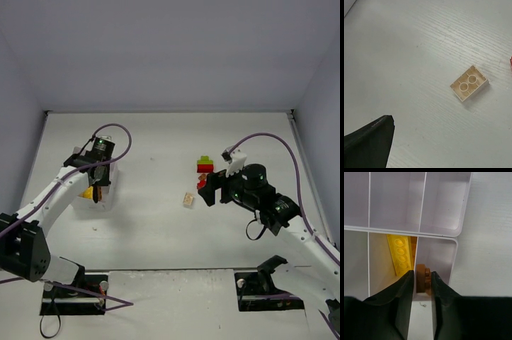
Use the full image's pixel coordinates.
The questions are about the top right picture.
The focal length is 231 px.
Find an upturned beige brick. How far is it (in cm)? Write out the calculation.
Pixel: (470, 83)
Edge pixels: (455, 94), (481, 73)
Span in pixels = sqrt((481 - 455)**2 + (94 - 73)**2) = 33 px
Real span ~ 4.8 cm
Depth = focal length * real span / span in pixels = 231 * 4.8 / 33 = 33.6 cm
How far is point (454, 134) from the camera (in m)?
0.332
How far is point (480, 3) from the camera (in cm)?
36.6
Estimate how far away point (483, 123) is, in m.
0.325
